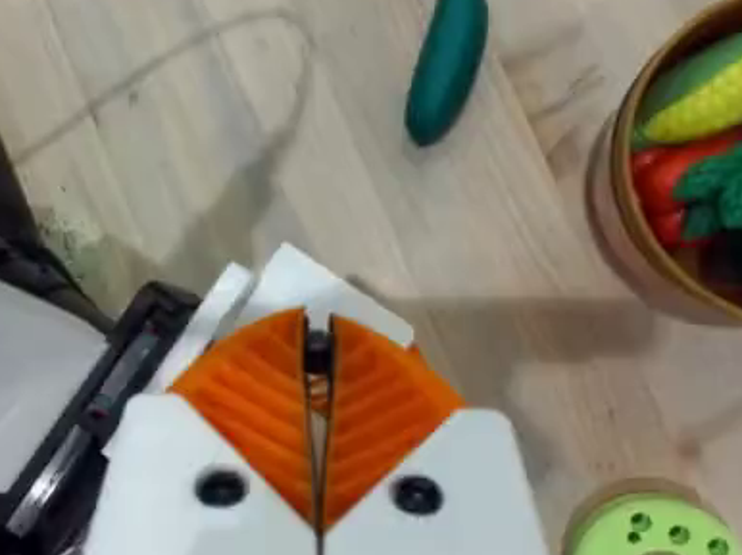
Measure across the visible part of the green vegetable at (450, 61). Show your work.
Physical span ≈ 3.2 cm
Edge pixels: (419, 51), (478, 70)
Span in the image = √((478 - 419)² + (70 - 51)²) = 62 px
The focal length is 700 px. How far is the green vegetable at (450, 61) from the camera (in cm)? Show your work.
Depth = focal length × physical span / span in the image = 700 × 3.2 / 62 = 36.1 cm
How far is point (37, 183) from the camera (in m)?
0.43
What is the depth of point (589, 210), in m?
0.38
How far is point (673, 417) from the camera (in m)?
0.38
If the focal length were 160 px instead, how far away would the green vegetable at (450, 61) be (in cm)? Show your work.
Depth = focal length × physical span / span in the image = 160 × 3.2 / 62 = 8.3 cm
